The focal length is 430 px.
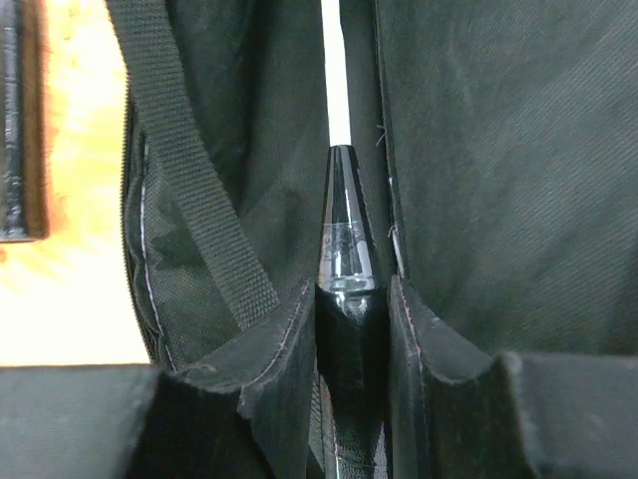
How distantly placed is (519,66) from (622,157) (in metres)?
0.067

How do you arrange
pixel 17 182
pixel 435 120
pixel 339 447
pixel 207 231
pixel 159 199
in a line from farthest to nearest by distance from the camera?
pixel 17 182 → pixel 435 120 → pixel 159 199 → pixel 207 231 → pixel 339 447

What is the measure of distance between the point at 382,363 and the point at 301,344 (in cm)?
4.2

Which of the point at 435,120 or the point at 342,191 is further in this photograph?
the point at 435,120

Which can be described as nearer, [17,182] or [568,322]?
[568,322]

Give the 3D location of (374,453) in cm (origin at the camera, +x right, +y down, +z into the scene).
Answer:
(1.7, 6.5, 12.8)

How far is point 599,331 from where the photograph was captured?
0.615 ft

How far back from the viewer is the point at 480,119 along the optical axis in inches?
8.54

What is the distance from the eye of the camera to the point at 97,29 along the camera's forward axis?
302 millimetres

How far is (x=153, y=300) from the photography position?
0.641 ft

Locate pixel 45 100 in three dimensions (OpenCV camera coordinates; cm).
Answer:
(-18.9, -9.7, 30.9)

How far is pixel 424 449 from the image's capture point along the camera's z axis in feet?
0.205

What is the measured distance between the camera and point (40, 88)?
0.308 meters

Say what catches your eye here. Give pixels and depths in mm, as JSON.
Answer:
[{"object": "racket", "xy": [345, 235], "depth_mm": 138}]

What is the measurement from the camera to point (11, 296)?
0.992 feet

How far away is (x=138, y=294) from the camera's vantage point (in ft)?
0.643

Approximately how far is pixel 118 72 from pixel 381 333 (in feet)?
0.872
